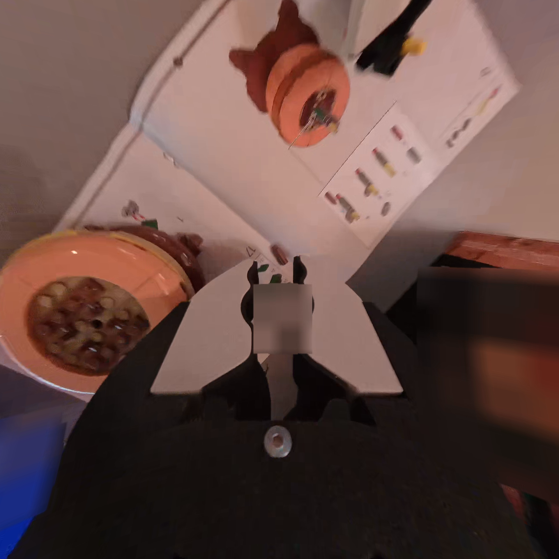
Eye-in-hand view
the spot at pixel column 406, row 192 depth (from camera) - 17.8 cm.
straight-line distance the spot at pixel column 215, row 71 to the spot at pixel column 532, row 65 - 21.8 cm.
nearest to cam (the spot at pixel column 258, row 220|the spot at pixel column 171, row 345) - The spot at pixel column 171, row 345.
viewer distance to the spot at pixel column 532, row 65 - 16.3 cm.
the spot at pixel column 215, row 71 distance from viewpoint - 13.8 cm.
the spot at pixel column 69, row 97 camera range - 13.3 cm.
